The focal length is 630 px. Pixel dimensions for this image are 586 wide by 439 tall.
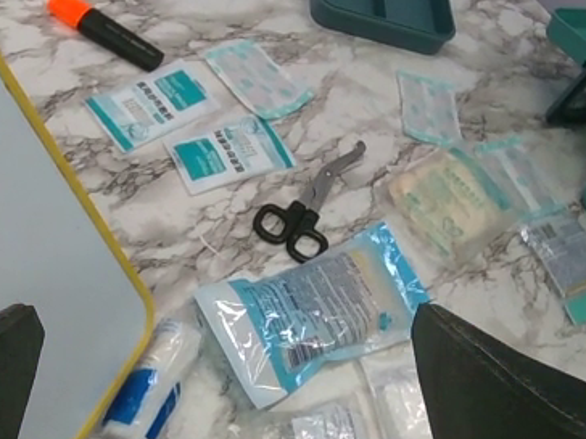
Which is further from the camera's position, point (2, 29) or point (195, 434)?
point (2, 29)

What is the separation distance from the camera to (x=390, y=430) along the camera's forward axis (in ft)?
1.412

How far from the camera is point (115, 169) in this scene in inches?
18.69

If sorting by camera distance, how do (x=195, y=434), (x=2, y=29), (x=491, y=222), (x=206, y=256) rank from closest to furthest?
(x=195, y=434), (x=206, y=256), (x=2, y=29), (x=491, y=222)

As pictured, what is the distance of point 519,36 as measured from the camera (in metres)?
0.758

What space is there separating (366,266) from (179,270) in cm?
14.2

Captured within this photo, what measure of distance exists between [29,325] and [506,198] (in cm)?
49.7

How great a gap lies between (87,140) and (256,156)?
13.6cm

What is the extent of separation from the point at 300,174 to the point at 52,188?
25.7 cm

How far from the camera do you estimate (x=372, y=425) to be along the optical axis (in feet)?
1.429

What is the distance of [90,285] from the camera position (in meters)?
0.340

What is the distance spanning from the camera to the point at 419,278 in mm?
503

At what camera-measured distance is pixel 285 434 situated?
15.91 inches

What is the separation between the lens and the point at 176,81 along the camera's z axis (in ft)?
1.768

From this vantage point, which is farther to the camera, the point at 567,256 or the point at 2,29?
the point at 567,256

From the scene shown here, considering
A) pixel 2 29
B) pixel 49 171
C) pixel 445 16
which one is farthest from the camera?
pixel 445 16

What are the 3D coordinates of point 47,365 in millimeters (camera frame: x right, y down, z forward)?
(-127, 76, 317)

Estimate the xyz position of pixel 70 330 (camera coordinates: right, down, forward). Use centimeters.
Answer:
(-11.9, 5.9, 32.9)

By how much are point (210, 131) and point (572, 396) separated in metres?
0.457

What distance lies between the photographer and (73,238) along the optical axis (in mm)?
326

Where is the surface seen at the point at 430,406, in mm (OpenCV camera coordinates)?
(30, 41, 137)

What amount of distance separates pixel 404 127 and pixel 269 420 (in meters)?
0.317

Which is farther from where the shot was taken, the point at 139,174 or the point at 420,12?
the point at 420,12
